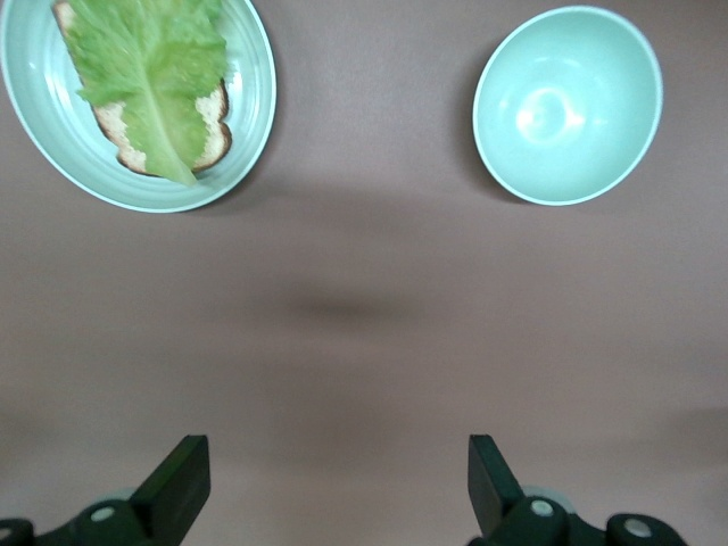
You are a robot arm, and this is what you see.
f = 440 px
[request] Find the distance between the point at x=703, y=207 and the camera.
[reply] About 0.390 m
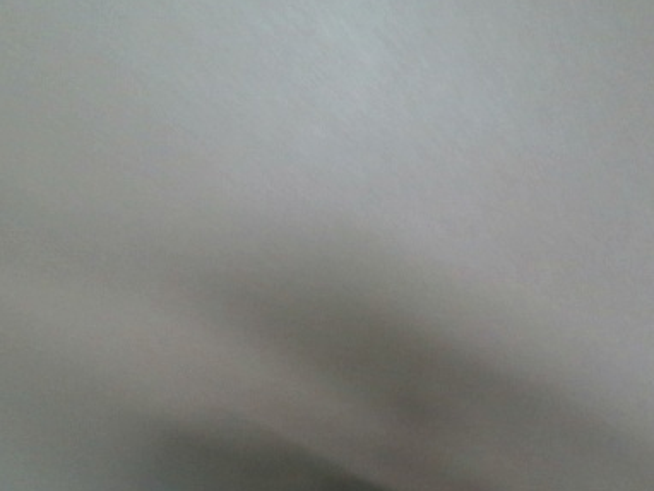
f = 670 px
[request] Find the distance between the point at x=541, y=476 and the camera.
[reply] About 0.309 m
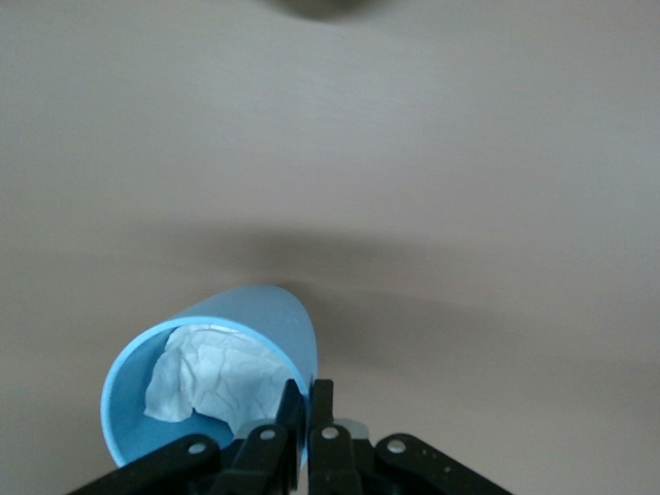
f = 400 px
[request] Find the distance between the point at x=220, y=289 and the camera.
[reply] About 0.292 m
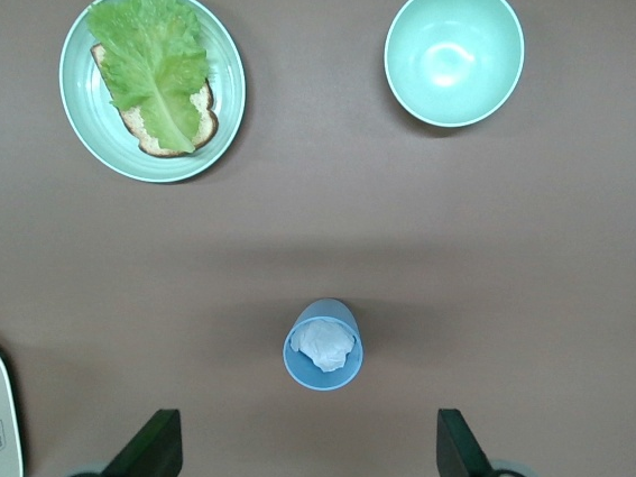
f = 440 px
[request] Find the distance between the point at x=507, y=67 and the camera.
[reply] About 0.428 m
